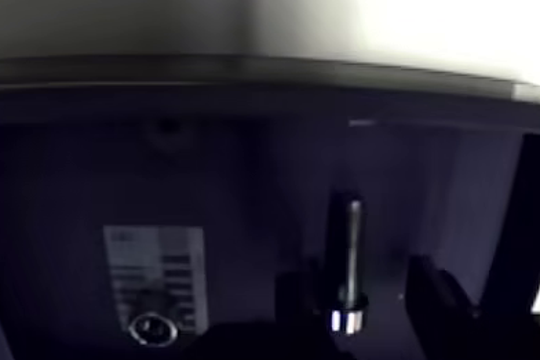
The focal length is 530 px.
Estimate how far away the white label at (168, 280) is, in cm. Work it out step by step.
Actual span ≈ 3.6 cm
Endpoints: (110, 280), (204, 280)
Apparent span = 204 − 110 = 94 px
Distance from the camera = focal length × actual span / apparent span = 530 × 3.6 / 94 = 20.3 cm
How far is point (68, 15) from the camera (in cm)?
14.8
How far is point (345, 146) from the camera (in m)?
0.165
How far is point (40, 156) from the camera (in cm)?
16.5
